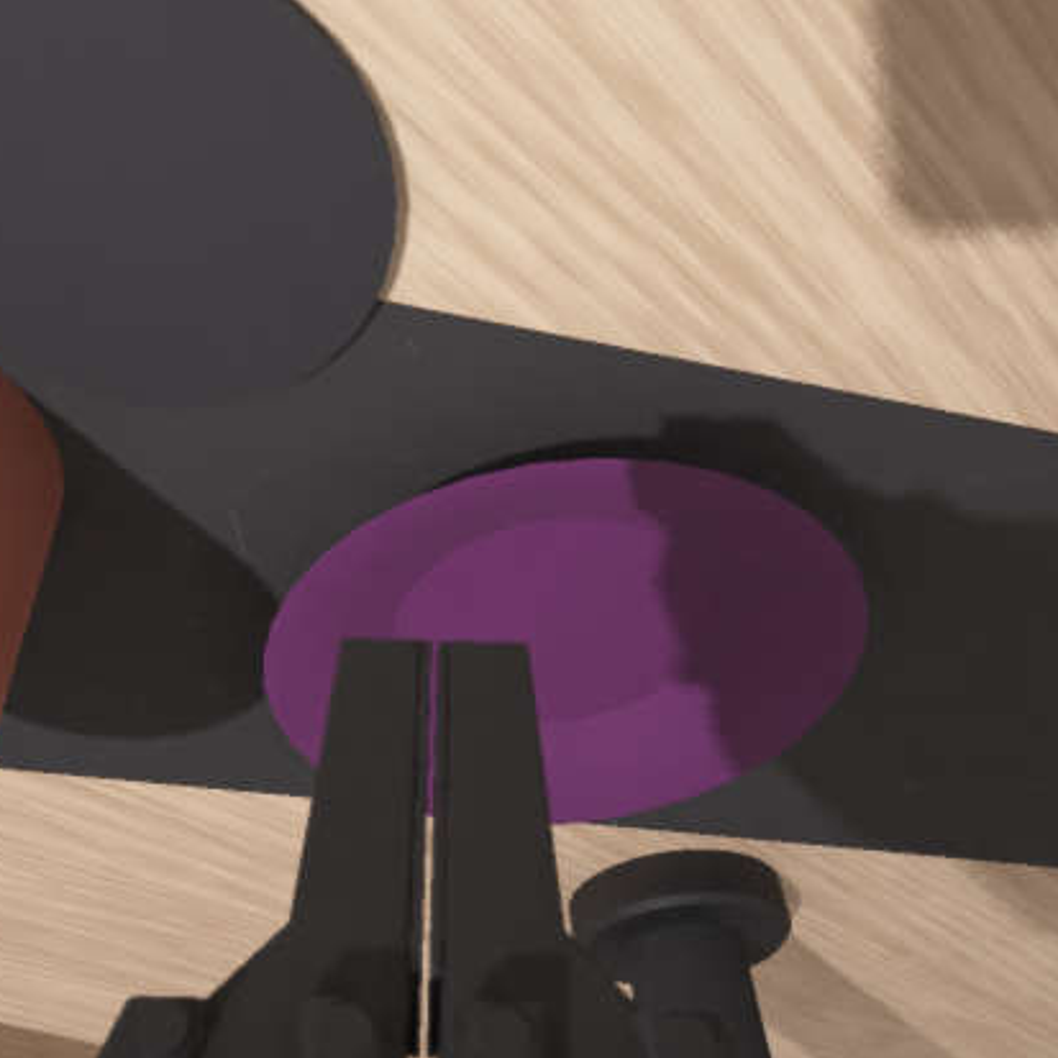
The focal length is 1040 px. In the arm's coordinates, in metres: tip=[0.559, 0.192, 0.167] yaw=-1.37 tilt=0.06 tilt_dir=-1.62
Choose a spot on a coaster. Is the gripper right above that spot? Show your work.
Coaster: at (134, 165)
Spot straight below the gripper: (409, 204)
Gap right in the picture ≈ -0.052 m
Gap up in the picture ≈ 0.012 m
Picture right, in the arm's axes = (cos(yaw), sin(yaw)) = (cos(-1.37), sin(-1.37)) = (0.199, -0.980)
Picture up, in the arm's axes = (-sin(yaw), cos(yaw)) = (0.980, 0.199)
Move = gap right × picture right + gap up × picture up = -0.052 × (0.199, -0.980) + 0.012 × (0.980, 0.199) = (0.001, 0.053) m
Goal = tip + move = (0.559, 0.192) + (0.001, 0.053) = (0.560, 0.245) m
Length of the move = √(0.001² + 0.053²) = 0.053 m
Lined up (within 0.02 m)? 0.053 ≥ 0.02, so no
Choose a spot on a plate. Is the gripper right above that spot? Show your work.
Plate: at (610, 610)
Spot straight below the gripper: (409, 204)
Gap right in the picture ≈ 0.057 m
Gap up in the picture ≈ -0.122 m
Picture right, in the arm's axes = (cos(yaw), sin(yaw)) = (cos(-1.37), sin(-1.37)) = (0.199, -0.980)
Picture up, in the arm's axes = (-sin(yaw), cos(yaw)) = (0.980, 0.199)
Move = gap right × picture right + gap up × picture up = 0.057 × (0.199, -0.980) + (-0.122) × (0.980, 0.199) = (-0.108, -0.080) m
Goal = tip + move = (0.559, 0.192) + (-0.108, -0.080) = (0.451, 0.112) m
Length of the move = √((-0.108)² + (-0.080)²) = 0.134 m
Lined up (within 0.02 m)? 0.134 ≥ 0.02, so no
